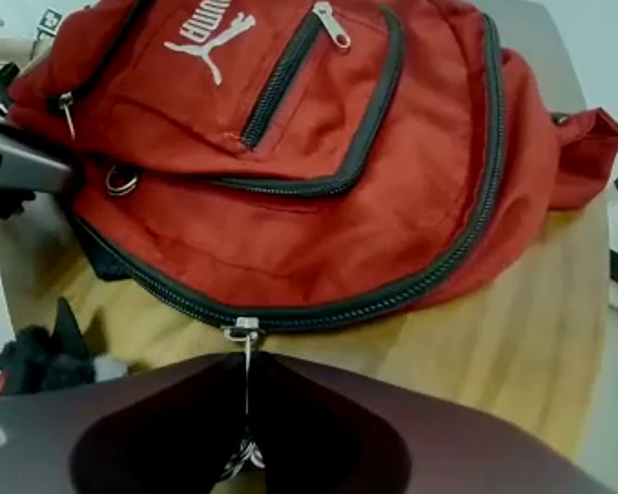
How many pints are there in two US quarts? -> There are four pints in two US quarts.
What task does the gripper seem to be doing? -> It seems to be gripping or reaching for a zipper pull, probably to open or close the zipper.
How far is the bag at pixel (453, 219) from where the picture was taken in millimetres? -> 135 millimeters or so.
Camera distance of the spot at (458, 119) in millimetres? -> Its depth is about 170 millimeters.
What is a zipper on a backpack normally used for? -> It is used to open and close a compartment so the things inside stay put.
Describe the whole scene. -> A red Puma backpack with dark zippers lies on a wooden surface, with its logo upside down in the view. Dark gripper fingers come in from the bottom around a metal zipper pull. A fuzzy dark object and a few other partly visible items are near the edges.
